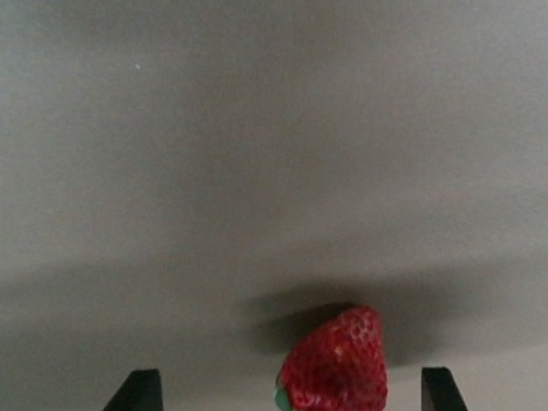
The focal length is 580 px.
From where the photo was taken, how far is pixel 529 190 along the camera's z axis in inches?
6.03

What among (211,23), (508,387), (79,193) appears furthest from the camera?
(508,387)

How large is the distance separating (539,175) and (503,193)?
0.035 ft

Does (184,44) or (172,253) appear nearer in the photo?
(184,44)

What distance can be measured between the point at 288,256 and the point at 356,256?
1.9cm

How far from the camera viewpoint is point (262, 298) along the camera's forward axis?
177 millimetres

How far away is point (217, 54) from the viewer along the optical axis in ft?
0.47

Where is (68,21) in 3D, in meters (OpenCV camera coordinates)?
(-0.049, -0.044, 0.141)

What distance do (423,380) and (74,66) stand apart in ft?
0.38

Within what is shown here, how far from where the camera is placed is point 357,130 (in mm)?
149

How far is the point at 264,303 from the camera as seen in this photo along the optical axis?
178 mm

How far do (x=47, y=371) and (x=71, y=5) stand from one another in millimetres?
117

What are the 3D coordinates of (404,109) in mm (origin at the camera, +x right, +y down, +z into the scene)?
(33, -25, 145)

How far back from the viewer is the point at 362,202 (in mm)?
159

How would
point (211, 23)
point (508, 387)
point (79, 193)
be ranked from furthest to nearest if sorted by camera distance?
1. point (508, 387)
2. point (79, 193)
3. point (211, 23)

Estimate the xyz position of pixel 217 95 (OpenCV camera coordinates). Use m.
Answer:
(-0.014, -0.028, 0.148)

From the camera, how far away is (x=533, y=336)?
176mm

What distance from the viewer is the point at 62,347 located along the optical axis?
0.19 meters

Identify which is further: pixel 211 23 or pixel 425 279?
pixel 425 279

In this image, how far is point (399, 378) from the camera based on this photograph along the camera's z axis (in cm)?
18.9

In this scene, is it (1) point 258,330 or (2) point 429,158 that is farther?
(1) point 258,330

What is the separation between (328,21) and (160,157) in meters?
0.06

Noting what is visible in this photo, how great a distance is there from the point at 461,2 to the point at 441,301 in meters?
0.09
